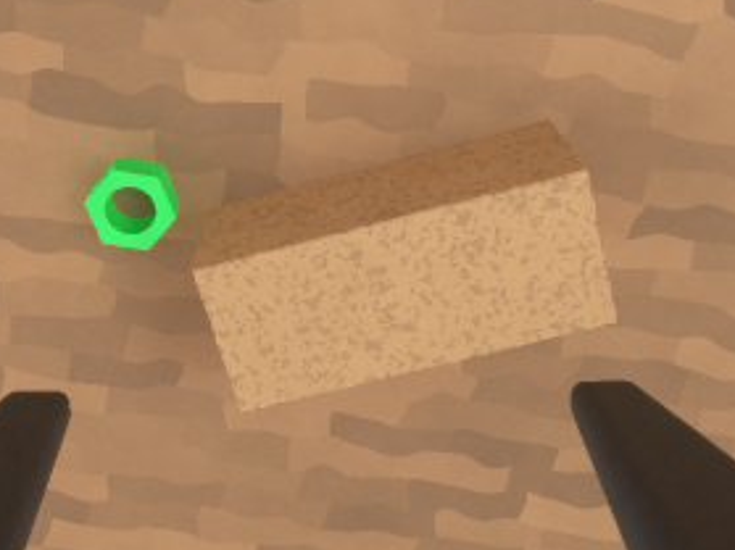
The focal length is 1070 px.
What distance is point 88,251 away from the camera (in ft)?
1.473

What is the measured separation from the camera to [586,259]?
0.396 metres

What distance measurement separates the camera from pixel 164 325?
1.529 ft

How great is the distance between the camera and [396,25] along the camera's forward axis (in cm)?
41.6

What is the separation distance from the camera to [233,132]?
0.431 m

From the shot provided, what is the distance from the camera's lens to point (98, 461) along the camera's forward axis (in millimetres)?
494

